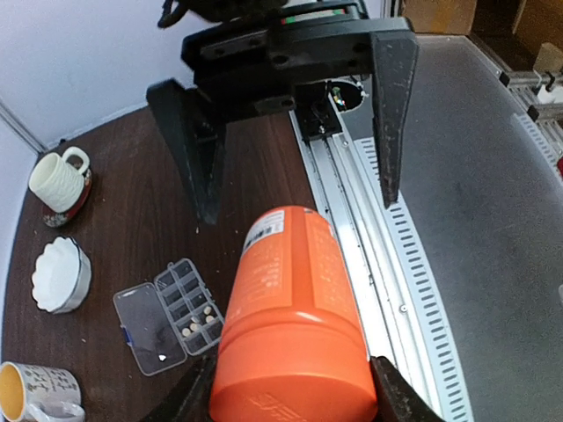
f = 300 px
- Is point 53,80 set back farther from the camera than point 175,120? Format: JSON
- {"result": true}
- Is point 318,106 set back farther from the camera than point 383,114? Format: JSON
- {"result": true}
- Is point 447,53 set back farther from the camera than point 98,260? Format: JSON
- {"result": true}
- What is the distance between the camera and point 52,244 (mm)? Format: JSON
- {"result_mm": 421}
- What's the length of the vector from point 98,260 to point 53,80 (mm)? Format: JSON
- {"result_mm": 502}
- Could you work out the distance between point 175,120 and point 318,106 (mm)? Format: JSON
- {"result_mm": 415}
